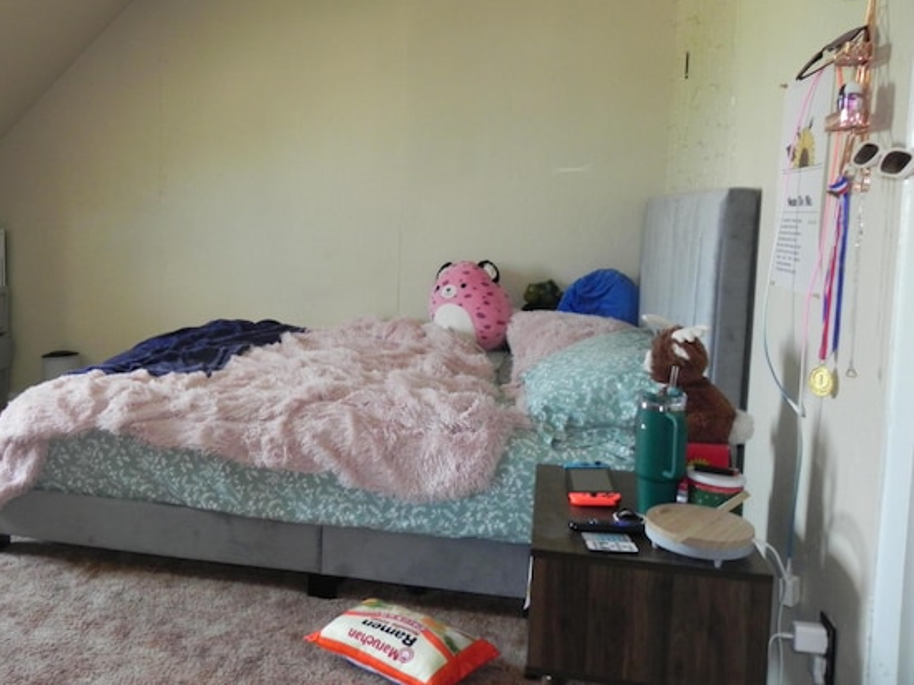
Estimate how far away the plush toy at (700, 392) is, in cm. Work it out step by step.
Opposite edges: (653, 315), (719, 444)
Real span ≈ 31.6 cm
Apparent span = √((719 − 653)² + (444 − 315)²) = 145 px
Focal length ≈ 810 px
Depth = focal length × real span ÷ apparent span = 810 × 31.6 ÷ 145 = 176.5 cm
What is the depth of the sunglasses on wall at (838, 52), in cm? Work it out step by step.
Opposite edges: (795, 75), (871, 56)
Real span ≈ 13.8 cm
Apparent span = √((871 − 795)² + (75 − 56)²) = 78 px
Depth = focal length × real span ÷ apparent span = 810 × 13.8 ÷ 78 = 143.3 cm
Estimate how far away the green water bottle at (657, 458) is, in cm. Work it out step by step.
Opposite edges: (662, 386), (658, 505)
Real span ≈ 22.2 cm
Apparent span = √((662 − 658)² + (505 − 386)²) = 119 px
Depth = focal length × real span ÷ apparent span = 810 × 22.2 ÷ 119 = 151.1 cm
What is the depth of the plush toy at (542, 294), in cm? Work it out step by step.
Opposite edges: (523, 294), (563, 294)
Real span ≈ 19.2 cm
Apparent span = 563 − 523 = 40 px
Depth = focal length × real span ÷ apparent span = 810 × 19.2 ÷ 40 = 388.8 cm
